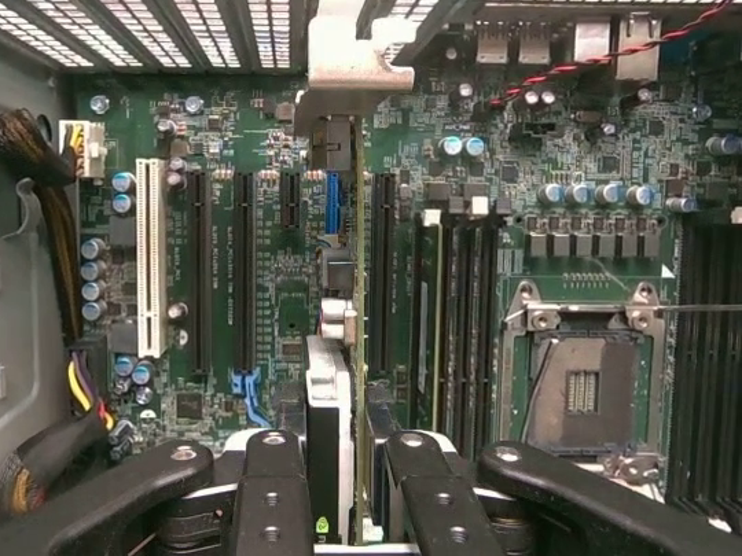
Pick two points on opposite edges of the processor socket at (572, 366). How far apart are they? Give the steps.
Real size: about 7.7 cm
Opposite edges: (502, 363), (662, 371)
Size in pixels = sqrt((662 - 502)^2 + (371 - 363)^2) = 160 px
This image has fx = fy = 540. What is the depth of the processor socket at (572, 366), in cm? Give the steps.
Depth = focal length * real size / size in pixels = 540 * 7.7 / 160 = 26.0 cm
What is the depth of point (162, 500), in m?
0.090
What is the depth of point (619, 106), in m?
0.243
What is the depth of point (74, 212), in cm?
23.8
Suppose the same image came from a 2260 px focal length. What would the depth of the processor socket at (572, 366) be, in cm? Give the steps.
Depth = focal length * real size / size in pixels = 2260 * 7.7 / 160 = 108.8 cm
